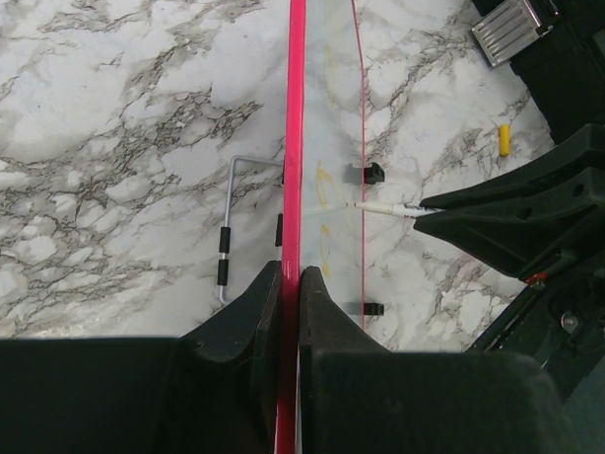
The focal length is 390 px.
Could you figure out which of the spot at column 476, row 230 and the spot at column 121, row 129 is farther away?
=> The spot at column 121, row 129
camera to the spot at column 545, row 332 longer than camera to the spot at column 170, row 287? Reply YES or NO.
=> YES
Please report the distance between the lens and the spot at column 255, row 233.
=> 15.9 inches
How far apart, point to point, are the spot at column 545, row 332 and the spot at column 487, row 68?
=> 14.7 inches
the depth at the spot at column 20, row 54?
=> 14.1 inches
